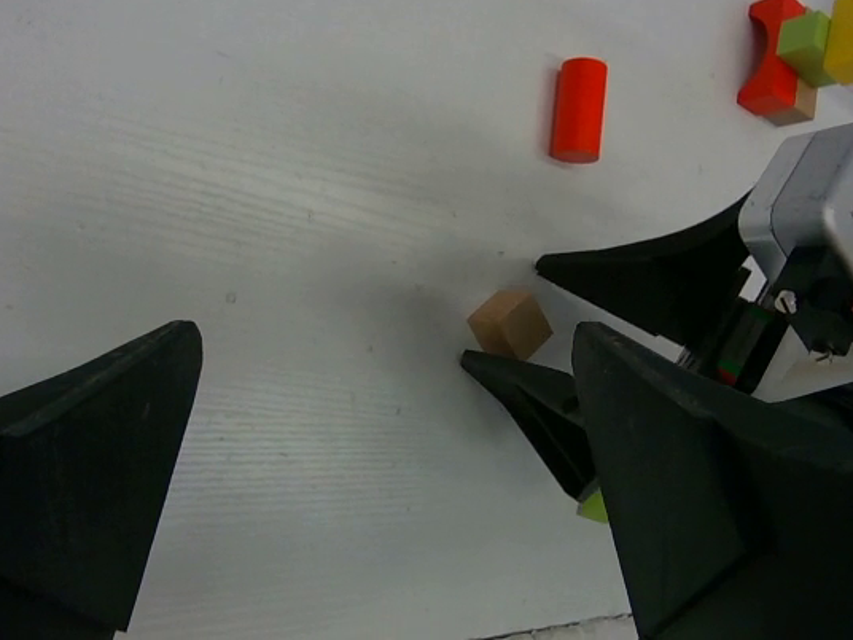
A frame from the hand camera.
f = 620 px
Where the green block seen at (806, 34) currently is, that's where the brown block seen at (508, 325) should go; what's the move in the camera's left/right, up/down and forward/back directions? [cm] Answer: right by 20.8cm / up by 17.5cm / forward by 11.2cm
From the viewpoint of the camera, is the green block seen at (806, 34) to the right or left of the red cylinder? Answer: right
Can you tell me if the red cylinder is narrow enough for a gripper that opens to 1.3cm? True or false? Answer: false
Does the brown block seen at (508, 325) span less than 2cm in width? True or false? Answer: false
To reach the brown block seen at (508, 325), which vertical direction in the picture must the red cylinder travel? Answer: down
